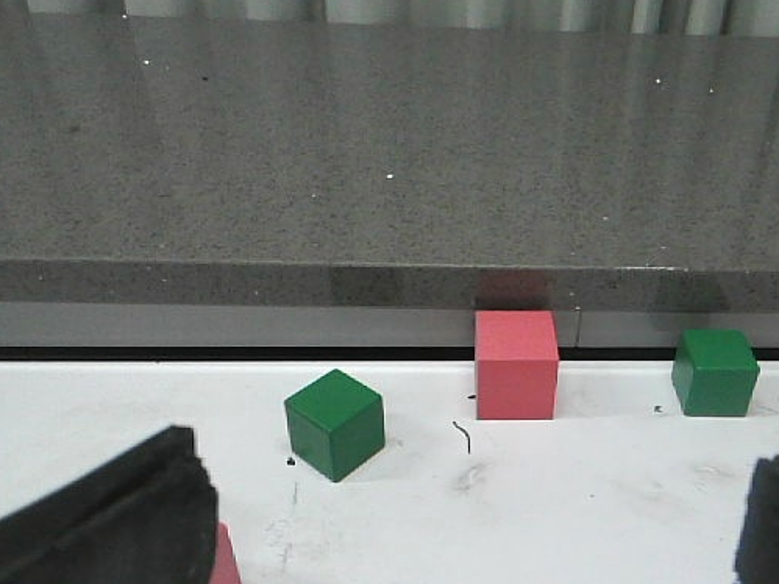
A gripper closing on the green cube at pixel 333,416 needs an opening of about 0.072 metres.
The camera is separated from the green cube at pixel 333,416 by 0.509 metres.
